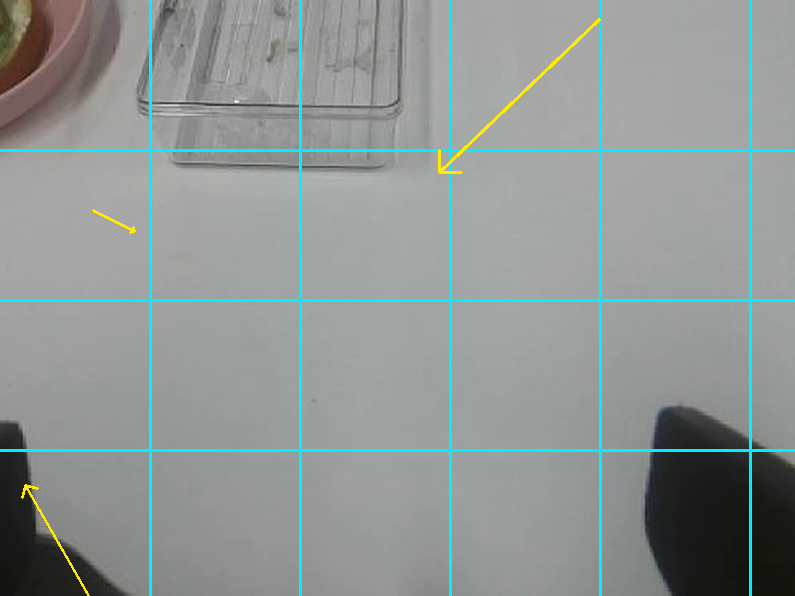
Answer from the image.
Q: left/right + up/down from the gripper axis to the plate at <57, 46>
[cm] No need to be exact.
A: left 15cm; up 2cm
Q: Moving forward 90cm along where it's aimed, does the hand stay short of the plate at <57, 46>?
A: no
